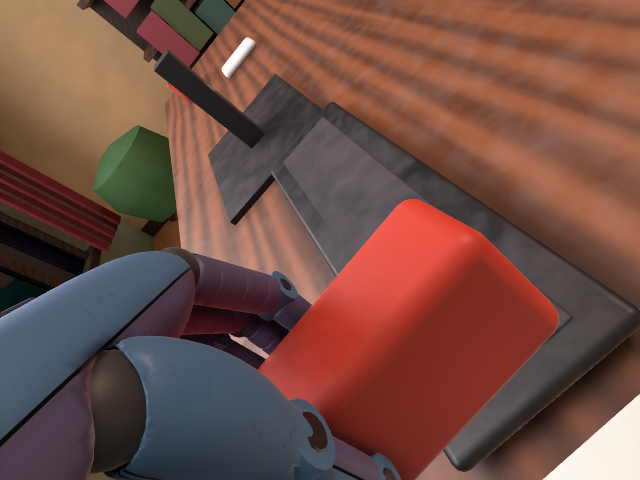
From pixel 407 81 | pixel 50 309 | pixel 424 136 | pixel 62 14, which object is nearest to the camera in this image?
pixel 50 309

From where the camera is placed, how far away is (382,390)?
0.433ft

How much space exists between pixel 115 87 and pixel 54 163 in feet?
2.37

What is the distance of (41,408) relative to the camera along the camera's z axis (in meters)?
0.06

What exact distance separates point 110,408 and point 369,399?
0.264 feet

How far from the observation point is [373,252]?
15.4cm

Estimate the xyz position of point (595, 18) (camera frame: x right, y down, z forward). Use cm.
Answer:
(28.2, -22.7, 42.7)

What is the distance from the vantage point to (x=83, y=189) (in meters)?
3.19

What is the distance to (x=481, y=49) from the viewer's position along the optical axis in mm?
530

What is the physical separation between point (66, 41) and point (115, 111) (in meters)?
0.50

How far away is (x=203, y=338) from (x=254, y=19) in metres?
1.58

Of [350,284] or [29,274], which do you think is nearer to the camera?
[350,284]

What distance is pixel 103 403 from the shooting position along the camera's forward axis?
74 millimetres

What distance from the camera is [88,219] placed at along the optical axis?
2570 millimetres

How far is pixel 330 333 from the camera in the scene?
14.6cm

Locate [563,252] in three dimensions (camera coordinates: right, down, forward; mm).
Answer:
(194, 10, 332)

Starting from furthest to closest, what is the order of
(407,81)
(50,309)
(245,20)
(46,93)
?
(46,93), (245,20), (407,81), (50,309)

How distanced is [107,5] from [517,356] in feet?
10.30

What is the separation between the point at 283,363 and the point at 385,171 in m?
0.37

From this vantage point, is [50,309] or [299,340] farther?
[299,340]

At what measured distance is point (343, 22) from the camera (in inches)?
35.40

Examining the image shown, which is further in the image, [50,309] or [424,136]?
[424,136]

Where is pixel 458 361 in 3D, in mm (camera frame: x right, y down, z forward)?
(45, 40, 136)
